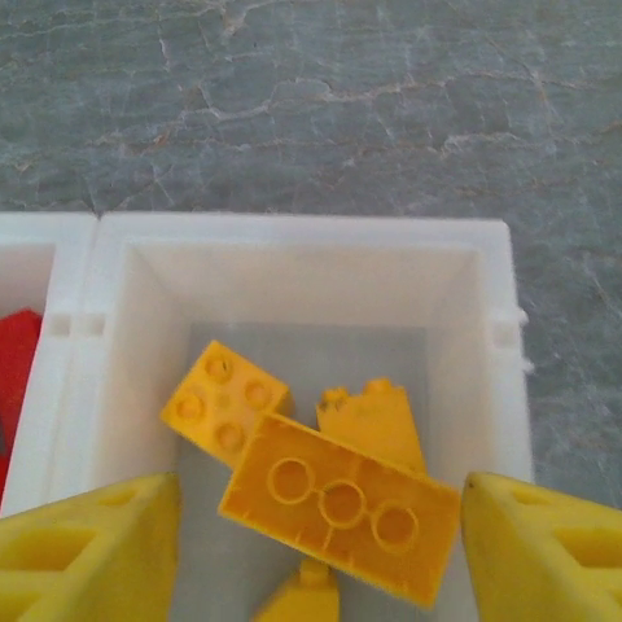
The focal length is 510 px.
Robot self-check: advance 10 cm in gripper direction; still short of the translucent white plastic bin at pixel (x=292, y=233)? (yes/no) No.
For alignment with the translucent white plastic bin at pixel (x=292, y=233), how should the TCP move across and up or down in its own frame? Left by 0.9 cm, up by 2.7 cm.
